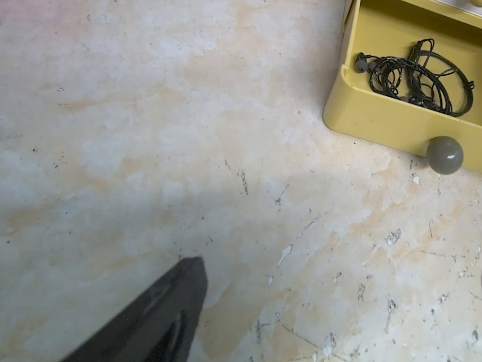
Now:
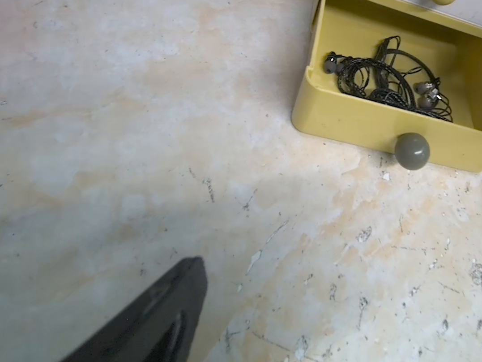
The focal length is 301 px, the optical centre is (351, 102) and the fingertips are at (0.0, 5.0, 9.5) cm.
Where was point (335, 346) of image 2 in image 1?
[363, 346]
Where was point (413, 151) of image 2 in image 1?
[446, 156]
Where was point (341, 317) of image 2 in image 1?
[369, 318]
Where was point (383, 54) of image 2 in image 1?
[417, 55]
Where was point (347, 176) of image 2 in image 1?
[377, 177]
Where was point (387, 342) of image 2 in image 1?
[415, 348]
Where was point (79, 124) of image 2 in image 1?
[125, 112]
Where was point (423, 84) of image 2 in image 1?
[456, 87]
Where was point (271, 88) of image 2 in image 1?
[304, 85]
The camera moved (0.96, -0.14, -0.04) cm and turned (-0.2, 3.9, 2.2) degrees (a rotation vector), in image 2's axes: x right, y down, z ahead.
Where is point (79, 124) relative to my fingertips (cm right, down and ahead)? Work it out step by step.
Same point in image 1: (125, 112)
Lens distortion: small
Without the rotation = (125, 112) rotated by (0.2, -3.9, -2.2) degrees = (92, 121)
Shift in x = 92 - 79 = 13 px
Pixels from centre = 92 - 351 = -259 px
Depth = (focal length × move right - pixels from centre × move ahead) / shift = (301 × 0.96 - (-259) × (-0.04)) / 13 = (288.96 - 10.36) / 13 = 278.6 / 13 = 21.4 cm
Right of the camera = (x - centre x) × depth / focal length = (79 - 351) × 21.4 / 301 = -19.3 cm
Down from the camera = (y - centre y) × depth / focal length = (124 - 102) × 21.4 / 301 = 1.6 cm
From the fingertips = (right, down, depth) - fingertips = (-19.3, 1.6, 21.4) - (0.0, 5.0, 9.5) = (-19.3, -3.4, 11.9) cm
Is that point where the fingertips would close? no
